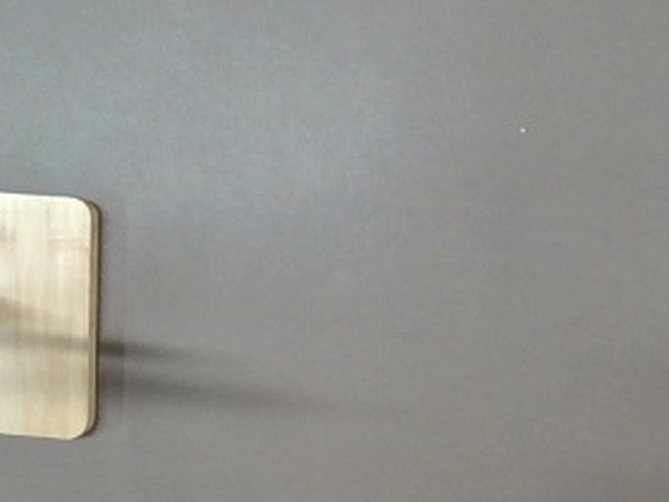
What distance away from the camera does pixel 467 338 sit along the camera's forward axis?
23.66 inches

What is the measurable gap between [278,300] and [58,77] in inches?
7.93

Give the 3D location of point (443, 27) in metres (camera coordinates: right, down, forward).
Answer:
(0.070, -0.141, 0.601)

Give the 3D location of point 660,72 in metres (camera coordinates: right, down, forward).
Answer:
(0.206, -0.113, 0.577)

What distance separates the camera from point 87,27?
643 millimetres

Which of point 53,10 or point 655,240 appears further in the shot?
point 53,10

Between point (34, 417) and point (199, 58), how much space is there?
0.261 m

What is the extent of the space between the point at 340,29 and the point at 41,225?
23.2 centimetres

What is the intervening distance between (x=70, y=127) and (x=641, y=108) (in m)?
0.370

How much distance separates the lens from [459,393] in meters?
0.602

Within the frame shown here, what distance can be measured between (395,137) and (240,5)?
129 mm

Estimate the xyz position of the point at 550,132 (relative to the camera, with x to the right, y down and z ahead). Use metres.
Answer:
(0.138, -0.076, 0.590)

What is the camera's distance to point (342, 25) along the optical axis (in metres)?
0.613

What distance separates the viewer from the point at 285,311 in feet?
2.042

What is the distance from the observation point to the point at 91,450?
2.126ft

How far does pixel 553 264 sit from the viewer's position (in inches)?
23.24

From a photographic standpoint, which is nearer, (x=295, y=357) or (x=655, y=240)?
(x=655, y=240)

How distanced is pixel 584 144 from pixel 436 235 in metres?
0.111

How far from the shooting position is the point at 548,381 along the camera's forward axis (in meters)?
0.592

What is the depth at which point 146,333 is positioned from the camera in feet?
2.099
